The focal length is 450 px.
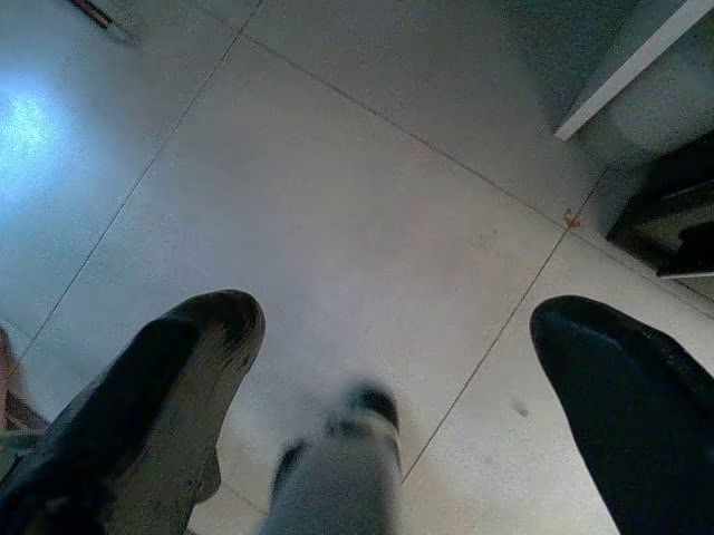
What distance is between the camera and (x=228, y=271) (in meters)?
0.658

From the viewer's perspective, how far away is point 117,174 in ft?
2.212

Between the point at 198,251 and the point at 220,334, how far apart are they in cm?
62.0

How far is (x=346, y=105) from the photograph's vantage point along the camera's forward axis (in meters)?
0.668

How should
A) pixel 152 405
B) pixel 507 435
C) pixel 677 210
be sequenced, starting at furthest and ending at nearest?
1. pixel 507 435
2. pixel 677 210
3. pixel 152 405

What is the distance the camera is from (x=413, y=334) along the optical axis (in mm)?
641

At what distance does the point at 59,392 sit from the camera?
662 mm

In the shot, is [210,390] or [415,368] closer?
[210,390]

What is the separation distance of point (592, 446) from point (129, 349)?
83 millimetres

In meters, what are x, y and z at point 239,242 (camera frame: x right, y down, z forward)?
(-0.172, -0.029, 0.660)

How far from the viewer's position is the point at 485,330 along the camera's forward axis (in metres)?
0.639

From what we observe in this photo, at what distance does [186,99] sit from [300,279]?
1.055 feet

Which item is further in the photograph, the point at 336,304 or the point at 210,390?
the point at 336,304

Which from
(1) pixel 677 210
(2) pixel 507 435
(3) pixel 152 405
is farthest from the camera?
(2) pixel 507 435

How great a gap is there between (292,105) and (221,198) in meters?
0.175

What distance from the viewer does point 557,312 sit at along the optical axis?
0.092 m

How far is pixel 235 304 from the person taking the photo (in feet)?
0.304

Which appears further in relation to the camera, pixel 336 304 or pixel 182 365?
pixel 336 304

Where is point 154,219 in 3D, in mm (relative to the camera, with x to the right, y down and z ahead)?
(-301, -65, 668)

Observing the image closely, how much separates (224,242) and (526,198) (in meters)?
0.442

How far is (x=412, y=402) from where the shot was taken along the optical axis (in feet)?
2.079

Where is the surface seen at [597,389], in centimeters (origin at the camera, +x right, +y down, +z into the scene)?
(4.3, 2.3, 8.1)

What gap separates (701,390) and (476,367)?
1.966 feet
